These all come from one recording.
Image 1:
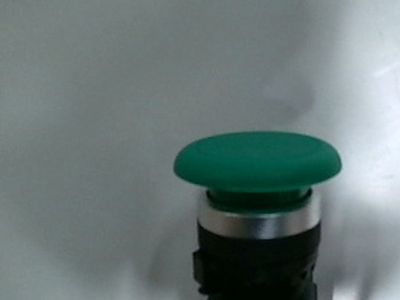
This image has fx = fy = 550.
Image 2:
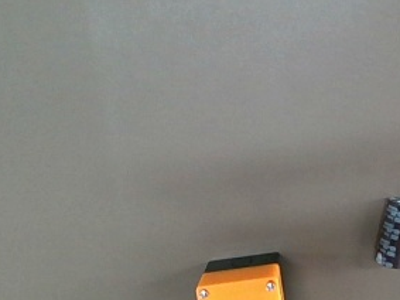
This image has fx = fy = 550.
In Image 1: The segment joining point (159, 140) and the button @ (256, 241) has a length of 0.076 meters.
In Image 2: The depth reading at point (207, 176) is 0.526 meters.
